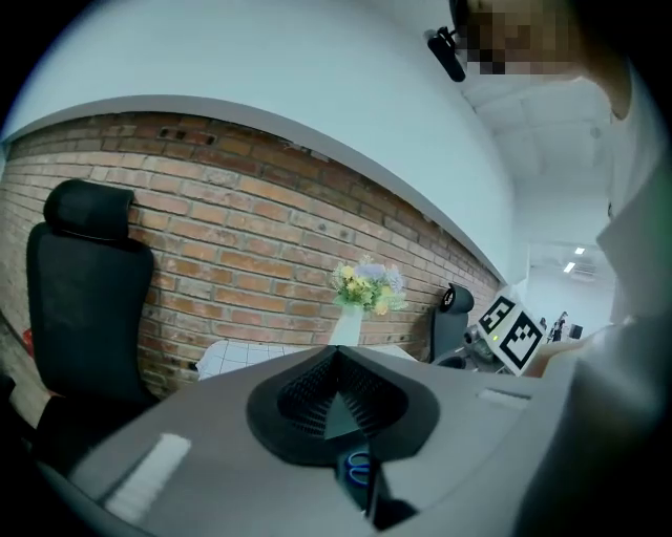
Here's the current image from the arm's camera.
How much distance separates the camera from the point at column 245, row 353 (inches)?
16.1 inches.
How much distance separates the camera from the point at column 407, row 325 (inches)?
31.2 inches.
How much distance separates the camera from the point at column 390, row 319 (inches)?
28.6 inches.
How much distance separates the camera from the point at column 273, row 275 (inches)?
19.1 inches.
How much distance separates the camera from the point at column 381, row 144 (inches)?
16.8 inches.
